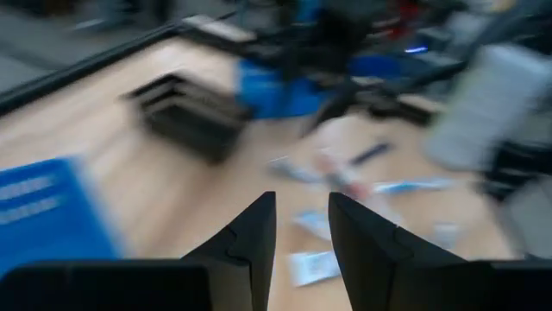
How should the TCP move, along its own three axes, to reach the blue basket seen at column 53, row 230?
220 mm to the left, 95 mm down, 121 mm forward
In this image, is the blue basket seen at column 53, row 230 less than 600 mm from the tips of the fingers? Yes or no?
yes
